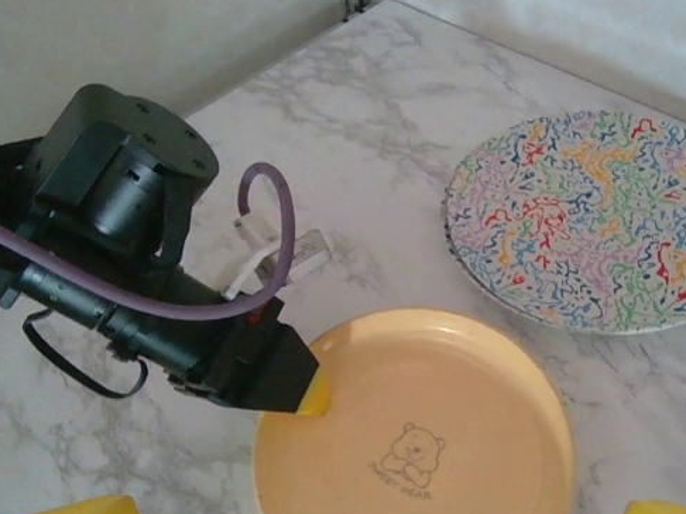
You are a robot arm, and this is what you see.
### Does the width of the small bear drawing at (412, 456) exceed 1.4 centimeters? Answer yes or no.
Yes

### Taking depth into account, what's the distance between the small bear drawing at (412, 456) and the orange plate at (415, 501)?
2.9 centimeters

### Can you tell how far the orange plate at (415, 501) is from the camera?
34.8 centimeters

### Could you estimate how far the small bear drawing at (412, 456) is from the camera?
36.3 centimeters

